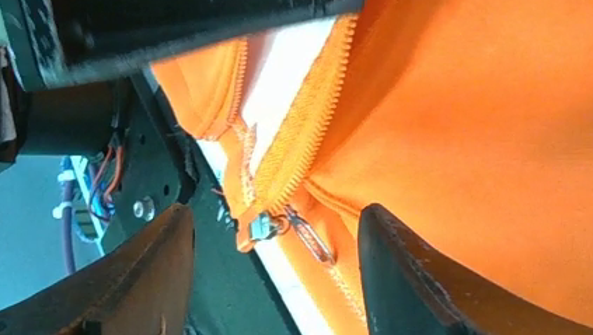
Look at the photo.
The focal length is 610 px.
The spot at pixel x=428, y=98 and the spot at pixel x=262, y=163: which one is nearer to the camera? spot at pixel x=428, y=98
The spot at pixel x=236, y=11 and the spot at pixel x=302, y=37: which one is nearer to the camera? spot at pixel x=236, y=11
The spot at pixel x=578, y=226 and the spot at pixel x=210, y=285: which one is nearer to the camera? spot at pixel x=578, y=226
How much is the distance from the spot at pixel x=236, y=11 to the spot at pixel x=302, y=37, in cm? 11.1
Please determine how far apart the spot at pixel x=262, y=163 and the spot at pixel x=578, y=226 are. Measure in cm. 12.1
